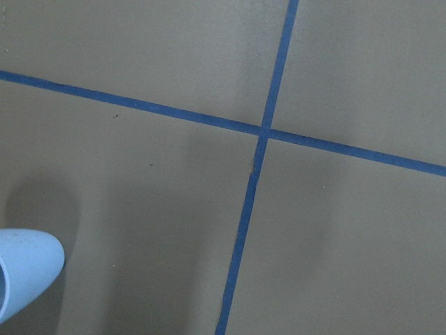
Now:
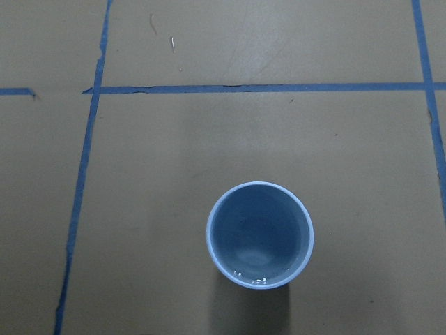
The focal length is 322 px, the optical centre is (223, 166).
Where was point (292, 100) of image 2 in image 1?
[117, 115]
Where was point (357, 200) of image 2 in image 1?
[150, 238]
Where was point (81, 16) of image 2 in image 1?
out of view
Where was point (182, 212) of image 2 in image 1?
out of view
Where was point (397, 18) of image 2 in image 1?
[261, 42]
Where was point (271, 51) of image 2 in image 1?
[110, 51]
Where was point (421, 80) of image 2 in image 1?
[259, 123]
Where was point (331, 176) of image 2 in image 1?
[132, 208]
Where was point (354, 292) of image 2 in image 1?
[119, 324]
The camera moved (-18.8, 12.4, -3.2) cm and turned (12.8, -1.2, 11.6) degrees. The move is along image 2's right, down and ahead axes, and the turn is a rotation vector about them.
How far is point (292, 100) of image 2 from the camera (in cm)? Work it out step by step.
Match in image 1: (117, 115)
Lens distortion: small
Without the rotation = (117, 115) rotated by (-12.8, 1.2, -11.6) degrees = (124, 208)
Parallax in x = 124 − 292 = -168 px
Pixels from centre = 124 − 223 = -99 px
Depth = (focal length × move right − pixels from centre × move ahead) ÷ parallax = (322 × (-18.8) − (-99) × (-3.2)) ÷ (-168) = (-6053.6 − 316.8) ÷ (-168) = -6370.4 ÷ (-168) = 37.9 cm
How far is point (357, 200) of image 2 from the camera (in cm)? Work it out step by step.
Match in image 1: (150, 238)
Lens distortion: small
Without the rotation = (150, 238) rotated by (-12.8, 1.2, -11.6) degrees = (176, 332)
Parallax in x = 176 − 357 = -181 px
Pixels from centre = 176 − 223 = -47 px
Depth = (focal length × move right − pixels from centre × move ahead) ÷ parallax = (322 × (-18.8) − (-47) × (-3.2)) ÷ (-181) = (-6053.6 − 150.4) ÷ (-181) = -6204 ÷ (-181) = 34.3 cm
